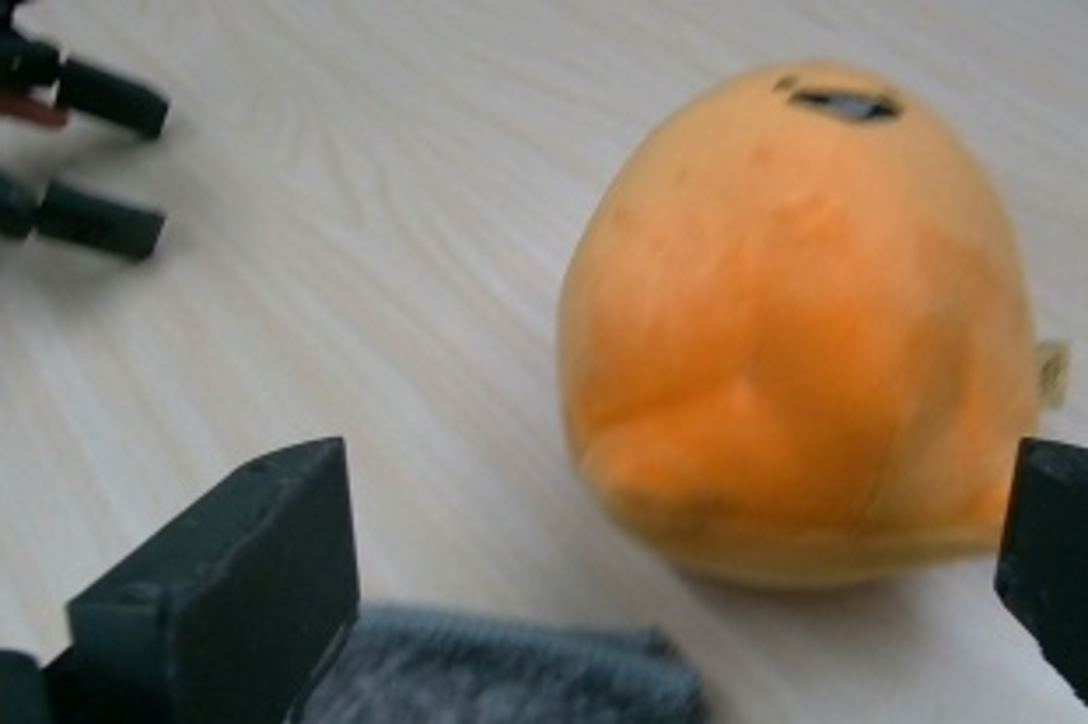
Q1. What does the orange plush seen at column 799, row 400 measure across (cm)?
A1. Approx. 11 centimetres

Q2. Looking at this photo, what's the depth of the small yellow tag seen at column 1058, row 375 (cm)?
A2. Approx. 26 centimetres

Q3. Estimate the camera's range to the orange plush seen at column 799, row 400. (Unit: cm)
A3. Approx. 16 centimetres

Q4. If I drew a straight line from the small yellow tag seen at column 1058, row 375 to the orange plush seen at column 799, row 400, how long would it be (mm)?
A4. Approx. 151 millimetres

